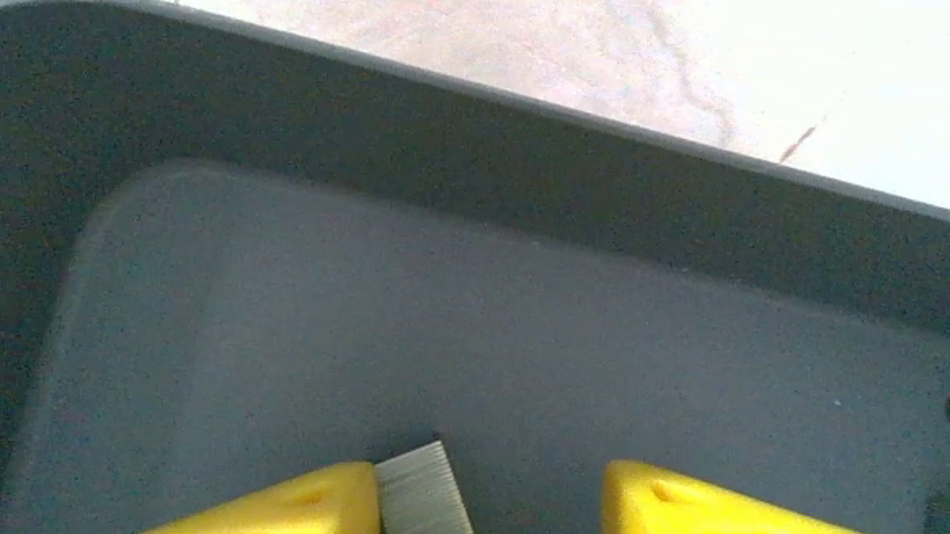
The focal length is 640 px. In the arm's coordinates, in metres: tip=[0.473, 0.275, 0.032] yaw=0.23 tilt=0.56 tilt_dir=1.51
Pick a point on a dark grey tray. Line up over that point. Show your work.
Dark grey tray: pixel (418, 255)
Where the gripper would land: (475, 476)
Gap right in the picture ≈ -0.009 m
Gap up in the picture ≈ 0.036 m
Picture right, in the arm's axes = (cos(yaw), sin(yaw)) = (cos(0.23), sin(0.23)) = (0.974, 0.228)
Picture up, in the arm's axes = (-sin(yaw), cos(yaw)) = (-0.228, 0.974)
Move = gap right · picture right + gap up · picture up = -0.009 · (0.974, 0.228) + 0.036 · (-0.228, 0.974) = (-0.017, 0.033) m
Goal = tip + move = (0.473, 0.275) + (-0.017, 0.033) = (0.456, 0.308) m
Distance to move = √((-0.017)² + 0.033²) = 0.037 m
Lined up to begin with (within 0.02 m)? 0.037 ≥ 0.02, so no
